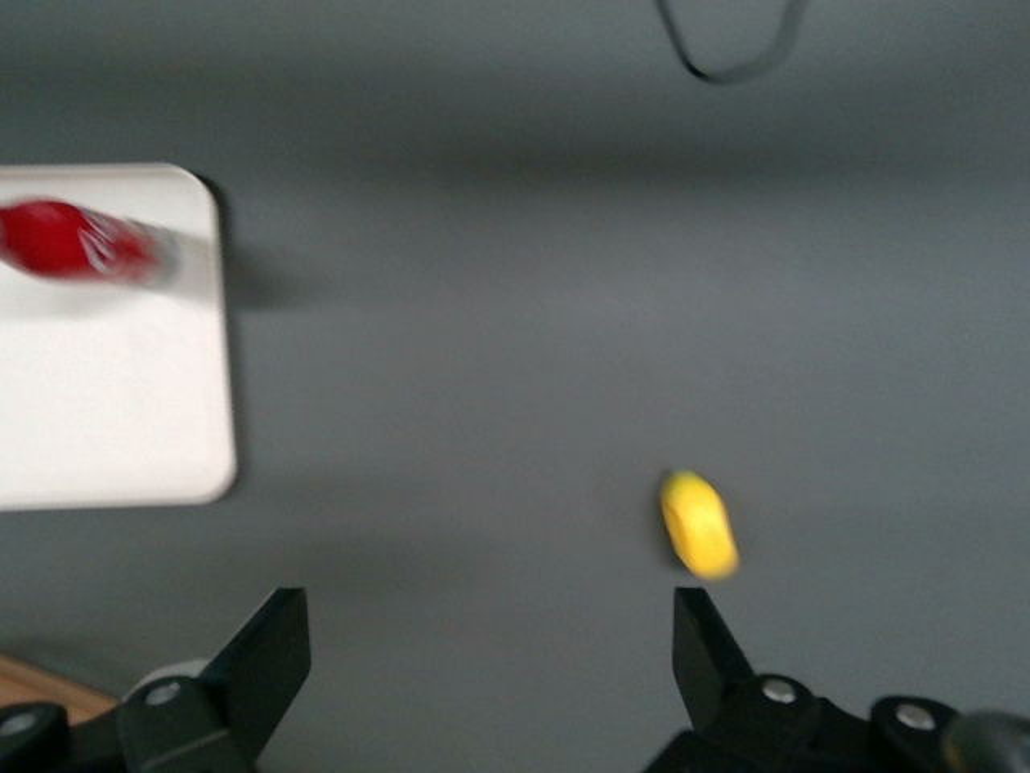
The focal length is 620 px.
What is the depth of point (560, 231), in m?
0.504
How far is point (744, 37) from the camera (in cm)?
49.9
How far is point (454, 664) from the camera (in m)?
0.532
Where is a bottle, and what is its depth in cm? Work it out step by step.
Pixel: (55, 240)
Opposite edges: (82, 279), (86, 209)
Apparent size = √((86 − 82)² + (279 − 209)²) = 70 px
True size ≈ 4.5 cm
Depth = focal length × true size / apparent size = 620 × 4.5 / 70 = 39.9 cm
